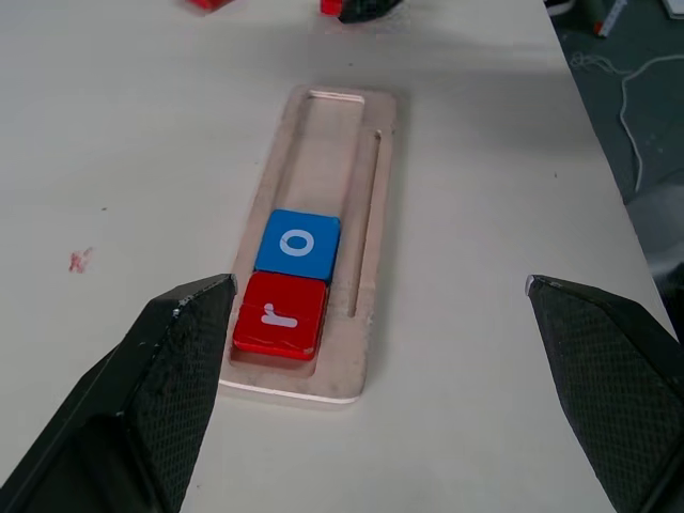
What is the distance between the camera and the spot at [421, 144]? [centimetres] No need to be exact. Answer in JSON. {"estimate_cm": 22}
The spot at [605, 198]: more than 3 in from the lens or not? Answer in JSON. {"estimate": true}
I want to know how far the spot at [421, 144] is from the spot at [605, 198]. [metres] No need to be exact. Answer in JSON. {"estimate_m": 0.09}
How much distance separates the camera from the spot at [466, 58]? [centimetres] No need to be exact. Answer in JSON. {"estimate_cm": 26}
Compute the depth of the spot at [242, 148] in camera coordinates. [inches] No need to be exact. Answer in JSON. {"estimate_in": 8}
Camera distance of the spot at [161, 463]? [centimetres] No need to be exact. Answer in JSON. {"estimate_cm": 6}
